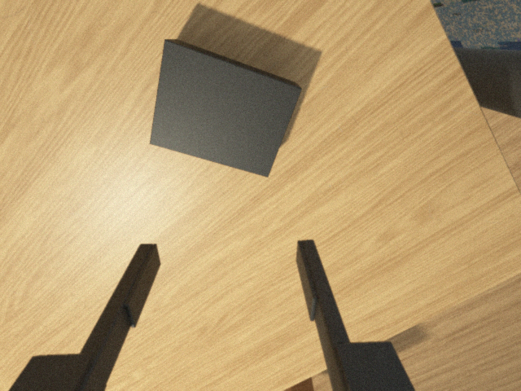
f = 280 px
the box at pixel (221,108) along-axis offset from the jaw tips (millimetres) = 158
the box horizontal offset from tool tip (millimetres; count left as positive) = 14
end effector approach offset of the spot at pixel (120,20) (millimetres) = 200
tip-to-spot at pixel (106,59) offset (millimetres; positive means left and up and forward) = (126, 77, 201)
the spot at pixel (120,20) left or right of hand = left
tool tip to the spot at pixel (161,92) (millimetres) = 178
